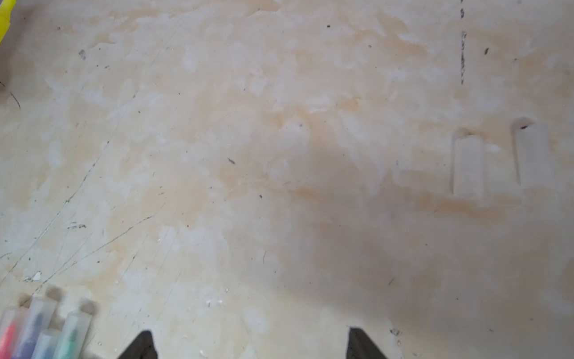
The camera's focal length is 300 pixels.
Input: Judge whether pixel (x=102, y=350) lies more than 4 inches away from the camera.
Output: Yes.
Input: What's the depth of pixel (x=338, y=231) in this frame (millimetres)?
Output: Depth: 209 millimetres.
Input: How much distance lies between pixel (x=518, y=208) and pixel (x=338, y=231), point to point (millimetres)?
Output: Roughly 112 millimetres.
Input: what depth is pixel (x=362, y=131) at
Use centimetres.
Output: That's 23 centimetres.
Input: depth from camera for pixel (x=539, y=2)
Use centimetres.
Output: Maybe 25 centimetres.
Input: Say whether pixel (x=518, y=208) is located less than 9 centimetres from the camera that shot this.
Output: No.
